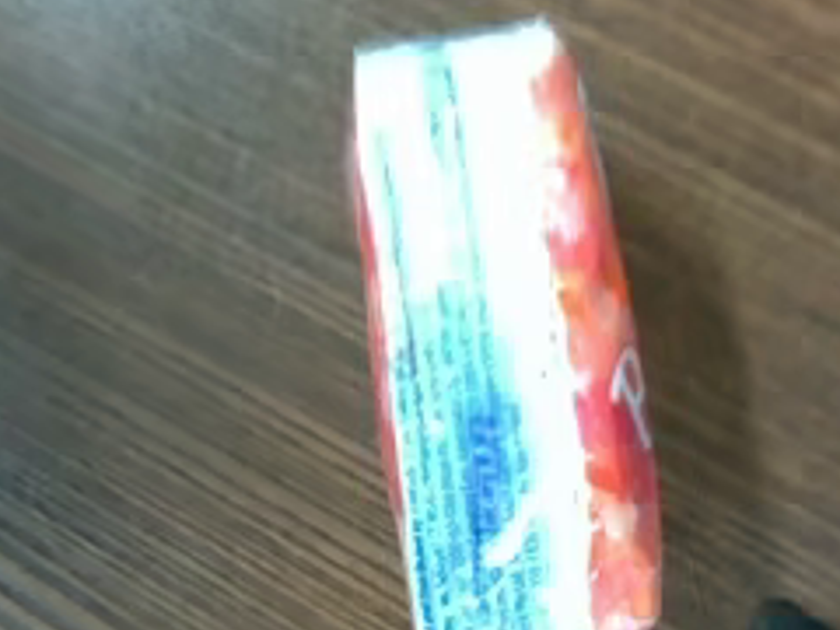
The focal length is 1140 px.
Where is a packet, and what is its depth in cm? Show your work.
Location: (512, 428)
Endpoints: (377, 372), (630, 340)
Size in the image = √((630 − 377)² + (372 − 340)²) = 255 px
Actual size ≈ 2.8 cm
Depth = focal length × actual size / size in the image = 1140 × 2.8 / 255 = 12.5 cm
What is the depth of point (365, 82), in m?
0.132
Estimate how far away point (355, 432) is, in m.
0.183
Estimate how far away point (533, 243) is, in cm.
12.5
